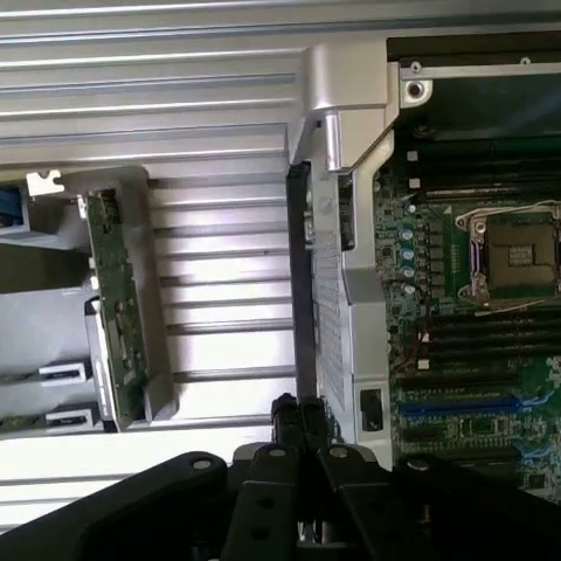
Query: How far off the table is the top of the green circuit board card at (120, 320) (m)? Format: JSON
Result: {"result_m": 0.081}
